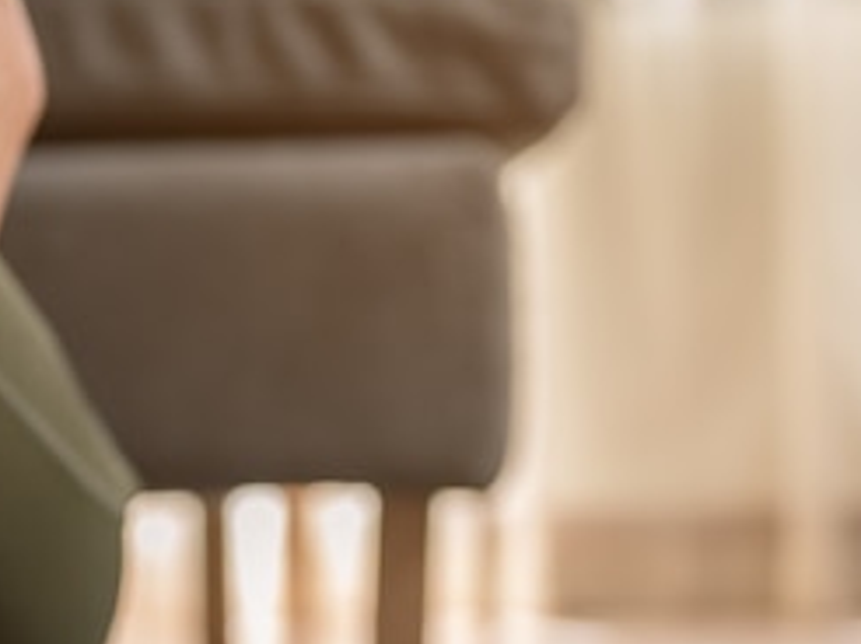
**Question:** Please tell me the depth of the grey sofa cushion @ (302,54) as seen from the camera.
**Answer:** 7.7 ft

